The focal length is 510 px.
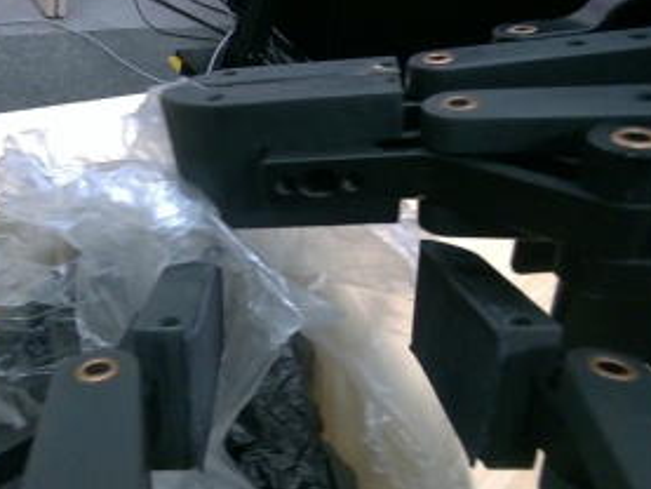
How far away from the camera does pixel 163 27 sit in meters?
1.670

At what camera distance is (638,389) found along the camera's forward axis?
67mm

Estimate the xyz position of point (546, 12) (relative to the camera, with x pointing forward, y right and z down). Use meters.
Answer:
(1.047, 0.434, -0.459)

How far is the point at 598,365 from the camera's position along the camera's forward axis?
7.1 cm

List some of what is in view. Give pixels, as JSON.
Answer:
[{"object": "clear plastic liner", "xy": [123, 212]}]

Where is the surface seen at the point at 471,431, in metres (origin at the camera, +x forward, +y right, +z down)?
(0.080, 0.022, 0.029)

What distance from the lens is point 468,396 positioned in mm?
81

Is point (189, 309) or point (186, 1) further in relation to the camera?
point (186, 1)

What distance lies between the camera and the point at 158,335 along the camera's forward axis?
0.068 m

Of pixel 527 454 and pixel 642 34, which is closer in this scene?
pixel 527 454

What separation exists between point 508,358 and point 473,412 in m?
0.012

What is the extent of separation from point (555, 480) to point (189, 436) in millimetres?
50

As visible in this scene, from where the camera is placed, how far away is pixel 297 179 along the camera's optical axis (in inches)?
3.69

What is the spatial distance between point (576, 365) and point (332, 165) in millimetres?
52

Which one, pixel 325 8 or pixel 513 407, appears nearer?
pixel 513 407

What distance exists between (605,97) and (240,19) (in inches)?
61.44

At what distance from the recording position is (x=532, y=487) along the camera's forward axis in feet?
1.143

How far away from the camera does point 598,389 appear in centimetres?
6.6
